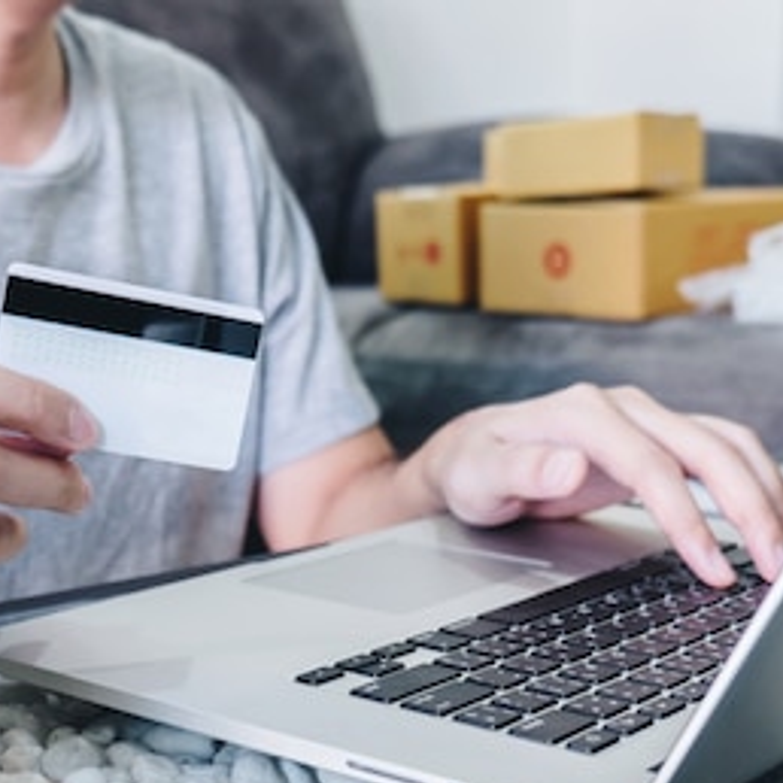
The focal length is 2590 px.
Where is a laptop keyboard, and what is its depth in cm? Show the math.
Pixel: (569, 657)
Opposite edges: (295, 681), (751, 614)
Apparent size = √((751 - 295)² + (681 - 614)²) = 461 px
Real size ≈ 15.9 cm
Distance = focal length · real size / apparent size = 2590 · 15.9 / 461 = 89.3 cm
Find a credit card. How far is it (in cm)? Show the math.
Pixel: (138, 359)
Opposite edges: (4, 298), (247, 411)
Apparent size = √((247 - 4)² + (411 - 298)²) = 268 px
Real size ≈ 9.2 cm
Distance = focal length · real size / apparent size = 2590 · 9.2 / 268 = 88.9 cm
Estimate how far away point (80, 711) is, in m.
0.895
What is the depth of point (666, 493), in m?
0.976
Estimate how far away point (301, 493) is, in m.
1.331
